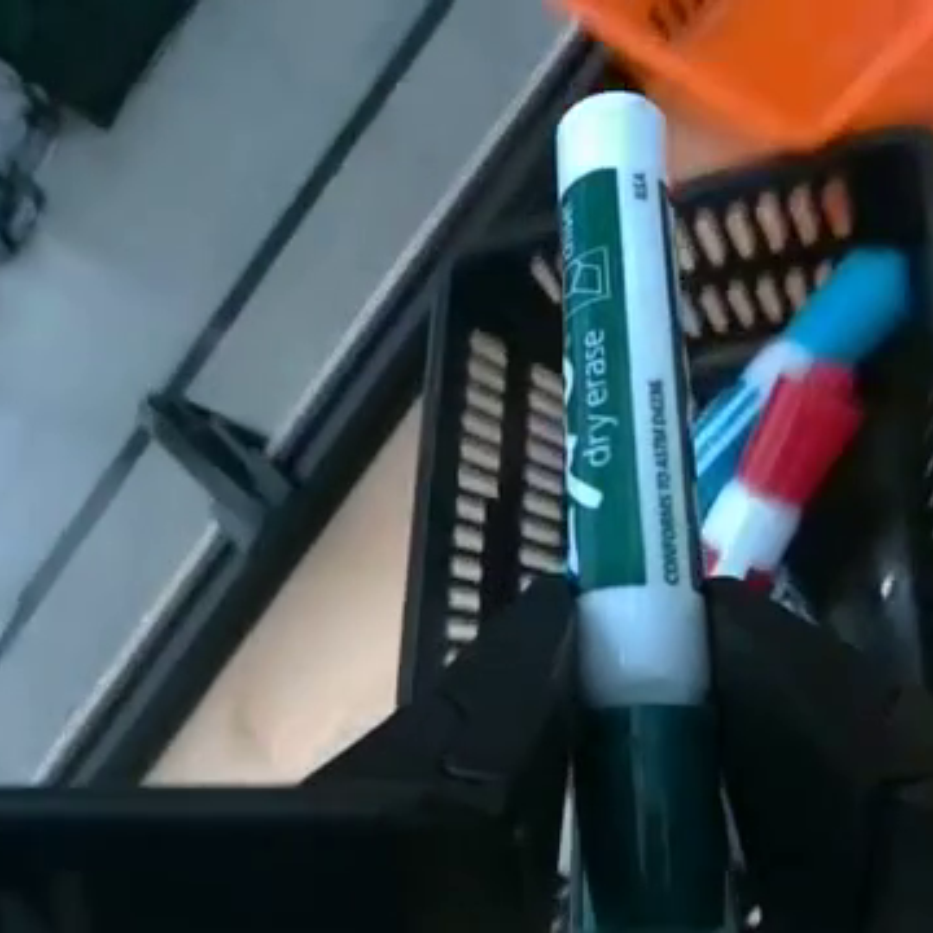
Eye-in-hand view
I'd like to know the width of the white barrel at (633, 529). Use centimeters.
around 1.5 centimeters

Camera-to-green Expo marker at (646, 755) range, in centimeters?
around 8.8 centimeters

